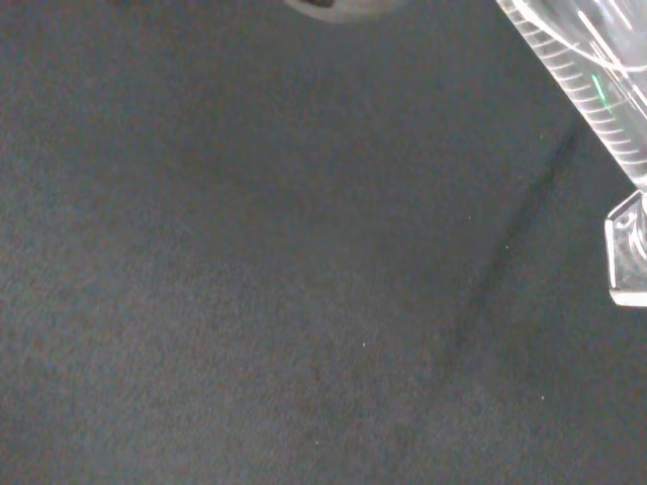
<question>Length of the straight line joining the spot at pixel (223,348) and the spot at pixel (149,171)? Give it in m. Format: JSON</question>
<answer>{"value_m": 0.080}</answer>
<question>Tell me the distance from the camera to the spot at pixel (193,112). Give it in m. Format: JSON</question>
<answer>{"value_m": 0.257}</answer>
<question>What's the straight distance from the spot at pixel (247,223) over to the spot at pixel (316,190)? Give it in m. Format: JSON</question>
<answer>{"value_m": 0.032}</answer>
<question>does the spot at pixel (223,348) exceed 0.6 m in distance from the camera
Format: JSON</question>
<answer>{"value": false}</answer>
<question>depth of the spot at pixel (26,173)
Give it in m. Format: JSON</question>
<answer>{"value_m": 0.261}</answer>
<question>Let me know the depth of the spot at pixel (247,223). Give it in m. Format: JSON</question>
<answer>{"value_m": 0.256}</answer>
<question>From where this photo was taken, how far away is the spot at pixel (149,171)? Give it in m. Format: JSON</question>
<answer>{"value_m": 0.258}</answer>
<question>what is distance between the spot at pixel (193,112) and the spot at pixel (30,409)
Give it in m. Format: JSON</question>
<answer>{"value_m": 0.142}</answer>
